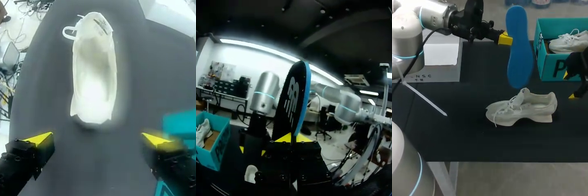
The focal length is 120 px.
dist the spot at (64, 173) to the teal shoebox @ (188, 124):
291 millimetres
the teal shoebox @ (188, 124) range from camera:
196 millimetres
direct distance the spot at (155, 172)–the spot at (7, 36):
1850 millimetres
